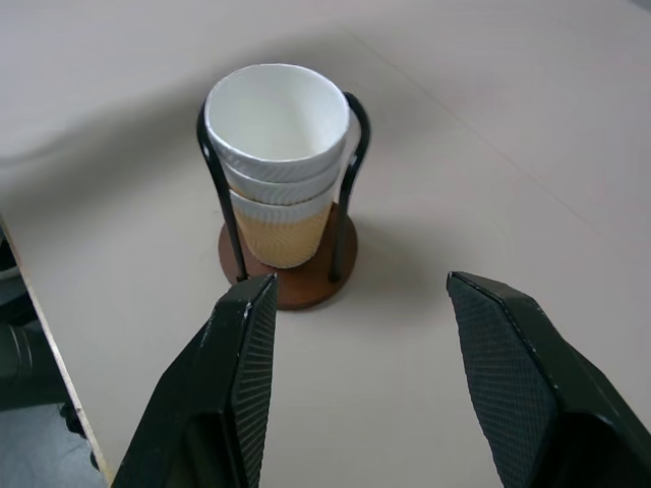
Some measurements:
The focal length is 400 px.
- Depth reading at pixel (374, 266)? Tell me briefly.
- Estimated at 30.6 cm.
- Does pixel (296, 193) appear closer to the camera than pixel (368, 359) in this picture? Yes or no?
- yes
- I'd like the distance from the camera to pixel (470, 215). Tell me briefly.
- 33.9 cm or so.
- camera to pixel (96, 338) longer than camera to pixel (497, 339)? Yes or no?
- yes
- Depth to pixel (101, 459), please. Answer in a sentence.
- I'd say 23.2 cm.
